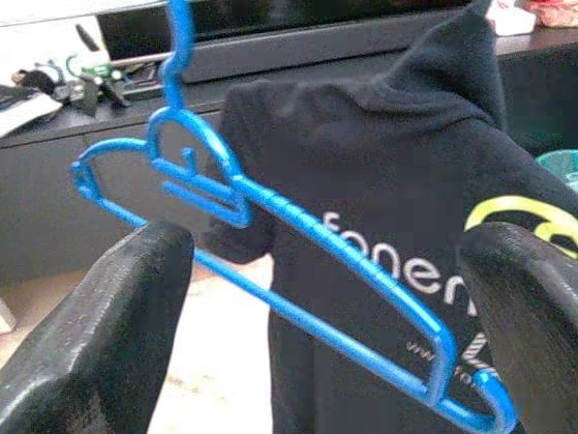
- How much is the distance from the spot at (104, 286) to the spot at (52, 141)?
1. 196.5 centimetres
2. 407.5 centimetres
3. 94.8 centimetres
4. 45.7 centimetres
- 3. 94.8 centimetres
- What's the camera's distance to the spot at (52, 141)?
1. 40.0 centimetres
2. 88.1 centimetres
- 2. 88.1 centimetres
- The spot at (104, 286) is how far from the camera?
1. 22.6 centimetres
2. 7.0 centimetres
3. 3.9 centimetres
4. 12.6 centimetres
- 2. 7.0 centimetres
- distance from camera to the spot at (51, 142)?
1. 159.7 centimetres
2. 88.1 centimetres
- 2. 88.1 centimetres
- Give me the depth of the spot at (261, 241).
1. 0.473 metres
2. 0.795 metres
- 1. 0.473 metres
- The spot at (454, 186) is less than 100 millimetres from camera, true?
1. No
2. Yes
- 1. No
